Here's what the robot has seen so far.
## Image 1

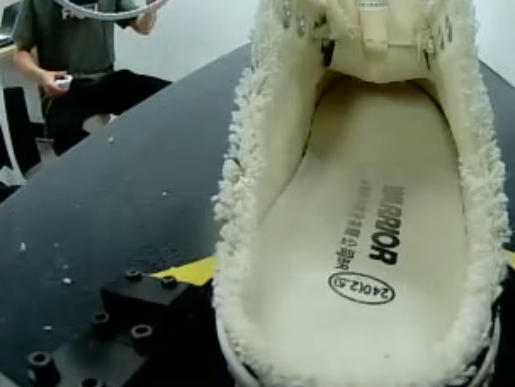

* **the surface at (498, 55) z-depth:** 0.34 m
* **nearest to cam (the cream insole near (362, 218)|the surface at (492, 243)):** the surface at (492, 243)
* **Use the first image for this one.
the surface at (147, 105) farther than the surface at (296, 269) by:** 0.23 m
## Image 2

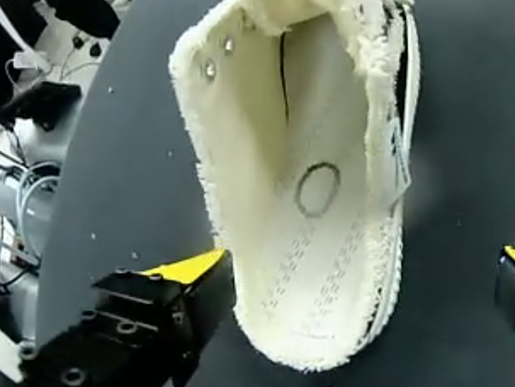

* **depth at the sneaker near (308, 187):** 0.19 m
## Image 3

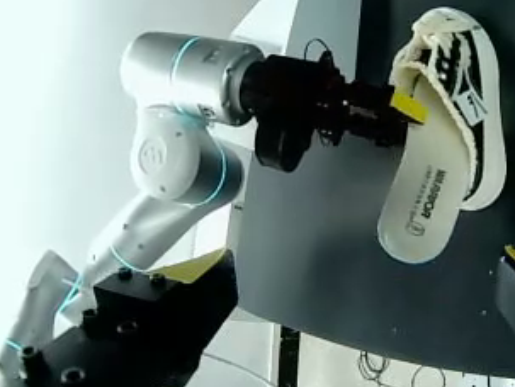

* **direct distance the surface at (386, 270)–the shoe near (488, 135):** 0.22 m
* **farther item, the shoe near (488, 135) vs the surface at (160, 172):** the surface at (160, 172)
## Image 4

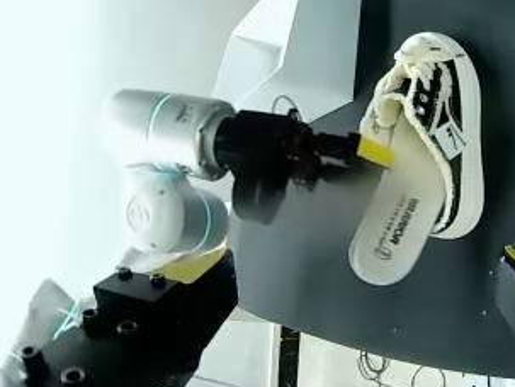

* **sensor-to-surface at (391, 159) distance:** 0.32 m
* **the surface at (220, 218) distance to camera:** 0.49 m
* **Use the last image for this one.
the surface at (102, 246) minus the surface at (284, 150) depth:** 1.18 m
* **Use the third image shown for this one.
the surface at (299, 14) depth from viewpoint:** 0.53 m
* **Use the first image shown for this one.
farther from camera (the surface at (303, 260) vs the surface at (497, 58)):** the surface at (497, 58)
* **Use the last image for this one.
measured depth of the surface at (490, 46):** 0.33 m
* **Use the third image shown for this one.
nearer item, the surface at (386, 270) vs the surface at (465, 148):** the surface at (465, 148)
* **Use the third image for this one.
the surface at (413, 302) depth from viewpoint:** 0.37 m
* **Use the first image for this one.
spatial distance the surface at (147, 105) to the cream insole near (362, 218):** 0.27 m
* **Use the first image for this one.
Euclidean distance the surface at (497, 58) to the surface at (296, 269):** 0.42 m
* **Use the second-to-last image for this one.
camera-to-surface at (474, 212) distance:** 0.32 m
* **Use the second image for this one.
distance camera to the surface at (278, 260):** 0.17 m
